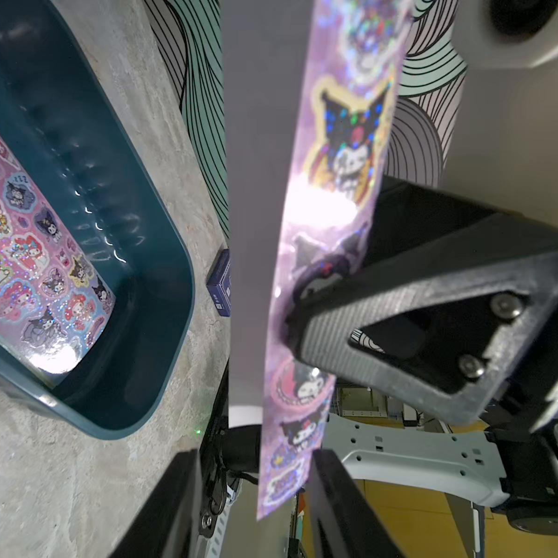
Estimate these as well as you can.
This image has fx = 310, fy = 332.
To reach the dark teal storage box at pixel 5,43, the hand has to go left.
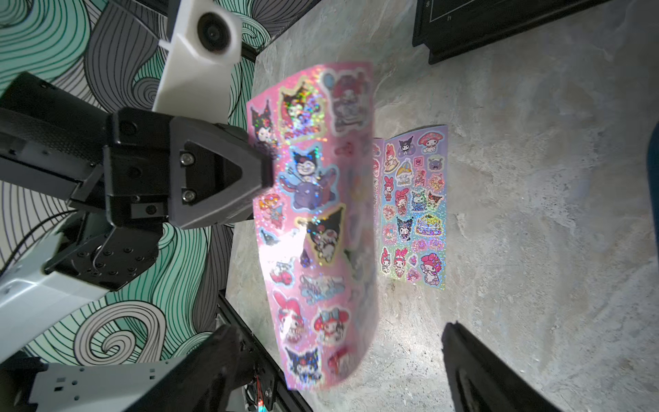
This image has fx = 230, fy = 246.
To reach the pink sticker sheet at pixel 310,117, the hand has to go left.
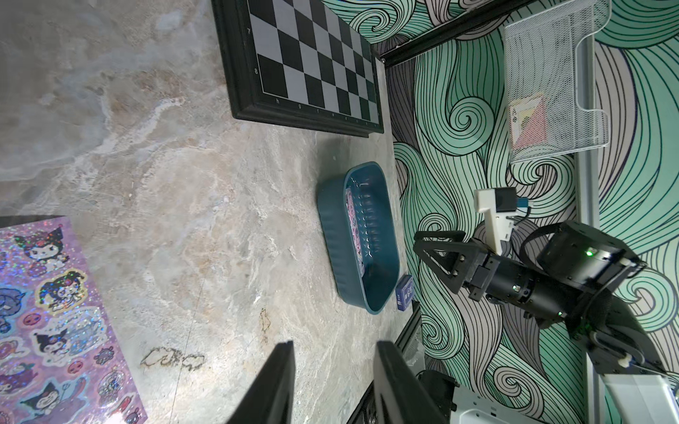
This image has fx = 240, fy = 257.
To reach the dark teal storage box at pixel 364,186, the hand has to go right.
